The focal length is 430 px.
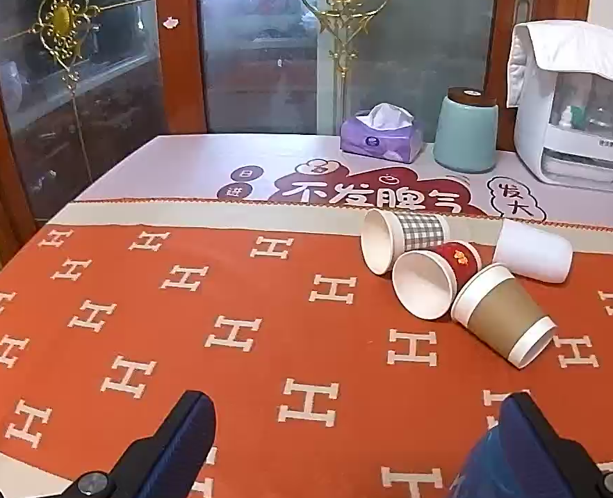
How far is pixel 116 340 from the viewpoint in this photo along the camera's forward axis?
16.36 inches

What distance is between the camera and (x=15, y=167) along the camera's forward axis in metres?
1.096

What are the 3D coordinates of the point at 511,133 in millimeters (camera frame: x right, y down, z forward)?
(424, -251, 808)

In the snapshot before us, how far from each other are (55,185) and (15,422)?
108.3cm

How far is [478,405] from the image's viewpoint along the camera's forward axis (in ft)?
1.094

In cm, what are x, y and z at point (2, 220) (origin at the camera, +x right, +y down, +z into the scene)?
(-101.3, -11.2, 115.4)

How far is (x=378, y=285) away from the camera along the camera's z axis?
47.5 centimetres

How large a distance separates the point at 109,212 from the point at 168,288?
0.252 meters

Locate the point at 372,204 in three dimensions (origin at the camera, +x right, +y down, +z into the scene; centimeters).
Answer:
(9.7, -6.6, 62.7)

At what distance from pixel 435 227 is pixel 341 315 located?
0.493ft

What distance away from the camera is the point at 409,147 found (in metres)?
0.736

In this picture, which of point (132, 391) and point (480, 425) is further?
point (132, 391)

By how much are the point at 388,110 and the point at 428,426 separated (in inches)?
23.48

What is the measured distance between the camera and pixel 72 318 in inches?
17.45

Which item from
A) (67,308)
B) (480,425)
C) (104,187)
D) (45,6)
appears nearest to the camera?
(480,425)

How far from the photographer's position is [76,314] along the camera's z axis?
449mm

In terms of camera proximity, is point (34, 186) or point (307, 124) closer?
point (307, 124)

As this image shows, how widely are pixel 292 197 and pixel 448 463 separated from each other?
458mm

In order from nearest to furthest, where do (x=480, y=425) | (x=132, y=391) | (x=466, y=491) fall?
1. (x=466, y=491)
2. (x=480, y=425)
3. (x=132, y=391)

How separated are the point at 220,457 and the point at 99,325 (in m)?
0.222

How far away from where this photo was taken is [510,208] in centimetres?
61.9

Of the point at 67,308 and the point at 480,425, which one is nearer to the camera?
the point at 480,425

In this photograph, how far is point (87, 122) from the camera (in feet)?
3.400
